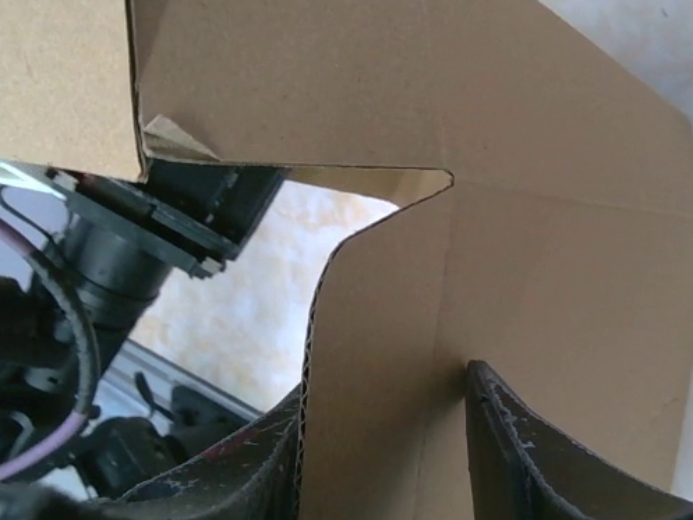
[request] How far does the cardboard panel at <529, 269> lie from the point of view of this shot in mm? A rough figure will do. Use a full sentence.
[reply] In camera coordinates, the cardboard panel at <529, 269> has a depth of 153 mm.
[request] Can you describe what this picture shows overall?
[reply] A large piece of brown cardboard, apparently part of a box, fills much of the view, with a cut-out opening in its edge. Two dark, scuffed gripper fingers reach in from the bottom, one on each side of the cardboard's edge. Black machinery with a cable is on the left, and a pale mottled surface shows behind.
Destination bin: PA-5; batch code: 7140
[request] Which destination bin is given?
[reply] PA-5
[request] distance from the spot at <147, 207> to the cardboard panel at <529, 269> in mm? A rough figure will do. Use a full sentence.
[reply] The straight-line distance between the spot at <147, 207> and the cardboard panel at <529, 269> is 233 mm.
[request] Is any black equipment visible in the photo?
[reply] Yes, on the left side.
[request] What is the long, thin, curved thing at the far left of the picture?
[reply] A black and purple cable
